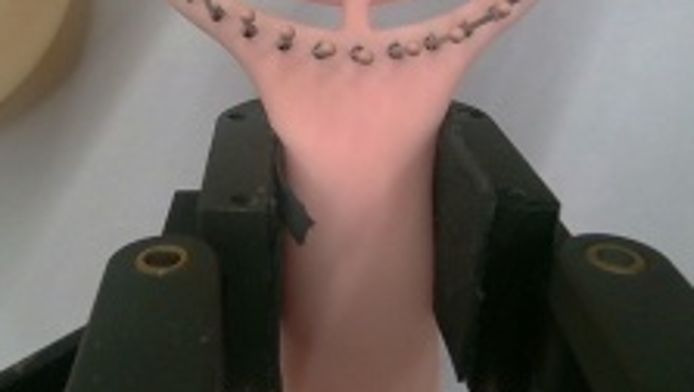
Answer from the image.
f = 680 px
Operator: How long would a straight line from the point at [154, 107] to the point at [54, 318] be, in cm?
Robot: 5.7
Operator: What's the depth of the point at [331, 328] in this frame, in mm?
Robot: 86
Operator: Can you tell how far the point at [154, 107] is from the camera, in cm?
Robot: 16.8
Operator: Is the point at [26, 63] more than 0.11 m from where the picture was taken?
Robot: Yes.
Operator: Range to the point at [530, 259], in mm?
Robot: 74
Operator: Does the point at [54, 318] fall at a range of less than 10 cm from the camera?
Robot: No.
